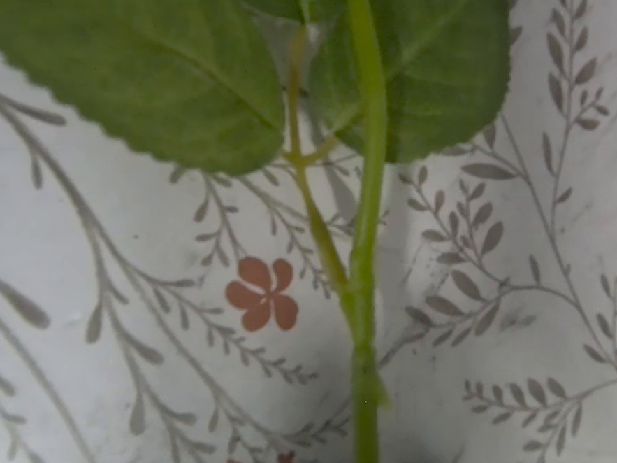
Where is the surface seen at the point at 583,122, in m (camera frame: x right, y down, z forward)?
(0.064, -0.024, 0.098)

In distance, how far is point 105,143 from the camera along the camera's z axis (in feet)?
0.318

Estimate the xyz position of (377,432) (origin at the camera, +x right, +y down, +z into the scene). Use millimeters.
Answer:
(15, 39, 98)

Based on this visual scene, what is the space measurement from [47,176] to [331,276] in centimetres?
5.4

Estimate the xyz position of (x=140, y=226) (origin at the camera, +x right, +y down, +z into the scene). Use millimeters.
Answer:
(-30, -1, 97)

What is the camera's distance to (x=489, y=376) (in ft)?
0.322

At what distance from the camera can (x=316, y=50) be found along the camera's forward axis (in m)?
0.093

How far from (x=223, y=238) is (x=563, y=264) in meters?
0.074

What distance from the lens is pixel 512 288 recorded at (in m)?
0.098

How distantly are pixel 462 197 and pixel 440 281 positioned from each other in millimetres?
18

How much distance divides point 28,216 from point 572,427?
0.119 meters

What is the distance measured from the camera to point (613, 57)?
9.8cm

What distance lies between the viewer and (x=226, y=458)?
3.83 inches

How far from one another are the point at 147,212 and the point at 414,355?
5.9 centimetres

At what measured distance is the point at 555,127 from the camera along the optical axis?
98 millimetres

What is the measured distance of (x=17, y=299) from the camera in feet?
0.317

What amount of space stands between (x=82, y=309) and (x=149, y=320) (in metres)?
0.012

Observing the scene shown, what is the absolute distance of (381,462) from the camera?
9.8 cm
